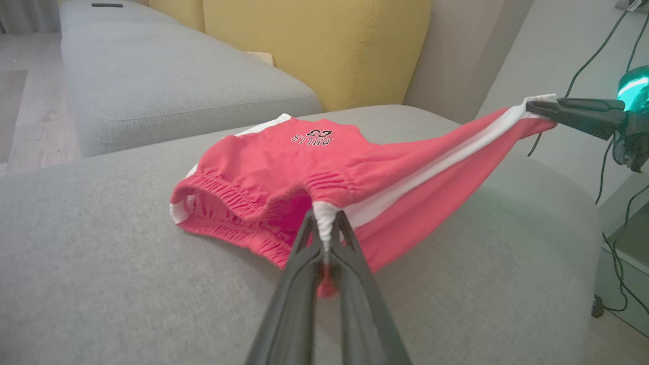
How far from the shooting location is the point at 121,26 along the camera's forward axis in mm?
905

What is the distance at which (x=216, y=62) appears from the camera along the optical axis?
2.258 ft

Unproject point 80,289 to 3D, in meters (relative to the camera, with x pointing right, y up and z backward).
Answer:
(-0.160, -0.063, -0.154)

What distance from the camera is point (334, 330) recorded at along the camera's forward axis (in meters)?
0.163

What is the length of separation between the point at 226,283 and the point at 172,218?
82 mm

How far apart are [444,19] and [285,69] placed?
53.5 centimetres

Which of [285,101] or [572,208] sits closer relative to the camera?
[572,208]

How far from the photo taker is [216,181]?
186 mm

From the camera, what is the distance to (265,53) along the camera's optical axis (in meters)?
0.930

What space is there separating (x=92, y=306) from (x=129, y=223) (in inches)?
2.83

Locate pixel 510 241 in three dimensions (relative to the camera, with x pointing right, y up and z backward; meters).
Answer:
(0.210, -0.054, -0.274)

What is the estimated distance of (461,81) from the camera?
0.763 m

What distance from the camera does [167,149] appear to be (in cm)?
31.1

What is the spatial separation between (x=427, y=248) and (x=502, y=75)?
98.1cm

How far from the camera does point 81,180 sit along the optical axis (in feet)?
0.787

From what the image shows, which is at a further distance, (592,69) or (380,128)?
(592,69)

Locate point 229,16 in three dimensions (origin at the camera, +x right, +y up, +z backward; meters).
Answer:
(-0.422, 0.791, -1.077)

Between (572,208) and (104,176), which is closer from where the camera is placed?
(104,176)

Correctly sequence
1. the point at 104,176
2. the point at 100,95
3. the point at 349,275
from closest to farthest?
the point at 349,275
the point at 104,176
the point at 100,95

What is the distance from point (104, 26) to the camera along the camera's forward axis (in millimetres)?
879

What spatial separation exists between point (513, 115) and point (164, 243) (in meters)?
0.332

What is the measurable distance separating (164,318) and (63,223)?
0.132 m

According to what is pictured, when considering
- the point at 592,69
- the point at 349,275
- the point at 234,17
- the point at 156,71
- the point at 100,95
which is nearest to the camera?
the point at 349,275
